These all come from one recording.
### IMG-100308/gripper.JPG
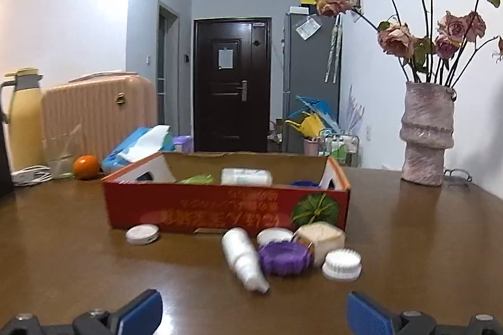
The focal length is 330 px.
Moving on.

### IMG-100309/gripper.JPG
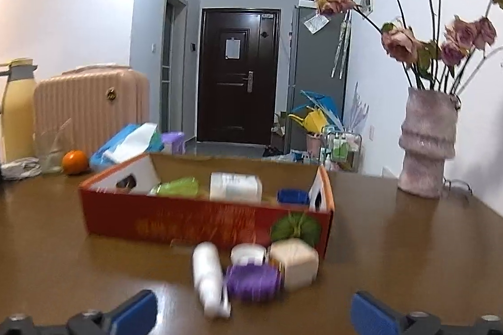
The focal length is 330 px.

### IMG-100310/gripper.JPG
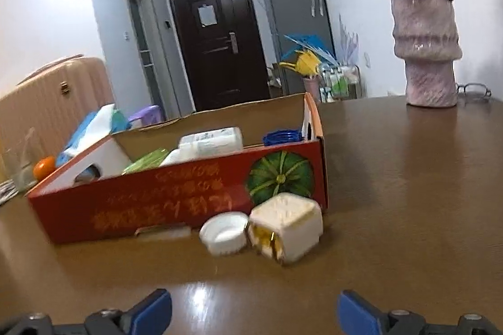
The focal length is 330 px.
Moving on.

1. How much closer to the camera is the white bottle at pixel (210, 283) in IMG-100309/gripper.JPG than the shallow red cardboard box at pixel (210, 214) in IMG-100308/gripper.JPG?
114 mm
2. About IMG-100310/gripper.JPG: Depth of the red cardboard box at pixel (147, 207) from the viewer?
304 mm
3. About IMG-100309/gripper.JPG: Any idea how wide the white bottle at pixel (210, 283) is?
30 mm
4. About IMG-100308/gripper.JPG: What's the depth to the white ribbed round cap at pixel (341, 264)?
333 mm
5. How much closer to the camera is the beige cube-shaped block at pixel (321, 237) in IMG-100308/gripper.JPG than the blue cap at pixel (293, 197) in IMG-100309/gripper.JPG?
206 mm
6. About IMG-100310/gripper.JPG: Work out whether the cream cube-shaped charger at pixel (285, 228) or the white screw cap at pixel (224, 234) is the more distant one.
The white screw cap
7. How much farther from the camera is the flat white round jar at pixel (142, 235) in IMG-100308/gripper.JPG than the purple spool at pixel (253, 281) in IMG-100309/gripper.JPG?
92 mm
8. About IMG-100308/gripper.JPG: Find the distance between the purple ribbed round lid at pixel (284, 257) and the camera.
336 mm
